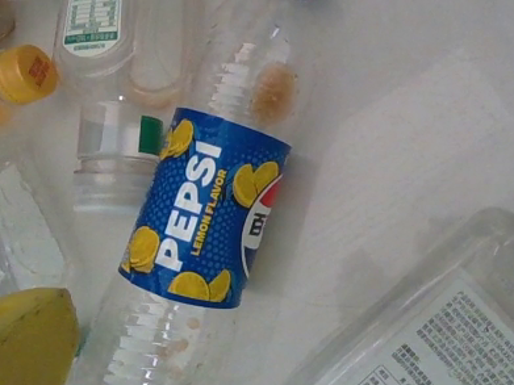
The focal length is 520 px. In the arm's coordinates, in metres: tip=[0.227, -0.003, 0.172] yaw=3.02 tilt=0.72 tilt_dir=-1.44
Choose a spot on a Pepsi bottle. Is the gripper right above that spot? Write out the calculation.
Pepsi bottle: pixel (201, 212)
Where the gripper would land: (391, 280)
Gap right in the picture ≈ -0.075 m
Gap up in the picture ≈ 0.027 m
Picture right, in the arm's axes = (cos(yaw), sin(yaw)) = (cos(3.02), sin(3.02)) = (-0.993, 0.121)
Picture up, in the arm's axes = (-sin(yaw), cos(yaw)) = (-0.121, -0.993)
Move = gap right · picture right + gap up · picture up = -0.075 · (-0.993, 0.121) + 0.027 · (-0.121, -0.993) = (0.071, -0.036) m
New position = tip + move = (0.227, -0.003) + (0.071, -0.036) = (0.298, -0.039) m
Distance to move = √(0.071² + (-0.036)²) = 0.080 m
Lined up (within 0.02 m)? 0.080 ≥ 0.02, so no
